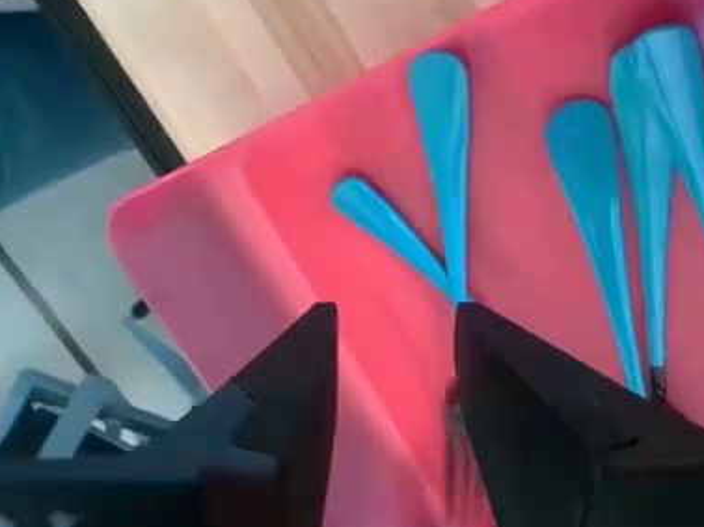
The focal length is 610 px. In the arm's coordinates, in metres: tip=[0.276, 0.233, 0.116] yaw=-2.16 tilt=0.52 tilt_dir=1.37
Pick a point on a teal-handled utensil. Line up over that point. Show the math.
Teal-handled utensil: at (582, 140)
Spot straight below the gripper: (551, 131)
Offset right in the image: about 0.009 m
Offset up in the image: about -0.001 m
Image right, in the arm's axes = (cos(yaw), sin(yaw)) = (cos(-2.16), sin(-2.16)) = (-0.556, -0.831)
Image up, in the arm's axes = (-sin(yaw), cos(yaw)) = (0.831, -0.556)
Move = offset right * image right + offset up * image up = 0.009 * (-0.556, -0.831) + (-0.001) * (0.831, -0.556) = (-0.006, -0.007) m
Target = tip + move = (0.276, 0.233) + (-0.006, -0.007) = (0.270, 0.226) m
Distance to move = sqrt((-0.006)^2 + (-0.007)^2) = 0.009 m
Lined up already (within 0.02 m)? 0.009 < 0.02, so yes
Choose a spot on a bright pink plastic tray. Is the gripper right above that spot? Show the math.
Bright pink plastic tray: at (237, 250)
Spot straight below the gripper: (551, 131)
Offset right in the image: about -0.117 m
Offset up in the image: about -0.068 m
Image right, in the arm's axes = (cos(yaw), sin(yaw)) = (cos(-2.16), sin(-2.16)) = (-0.556, -0.831)
Image up, in the arm's axes = (-sin(yaw), cos(yaw)) = (0.831, -0.556)
Move = offset right * image right + offset up * image up = -0.117 * (-0.556, -0.831) + (-0.068) * (0.831, -0.556) = (0.009, 0.135) m
Target = tip + move = (0.276, 0.233) + (0.009, 0.135) = (0.285, 0.368) m
Distance to move = sqrt(0.009^2 + 0.135^2) = 0.135 m
Lined up (within 0.02 m)? 0.135 >= 0.02, so no
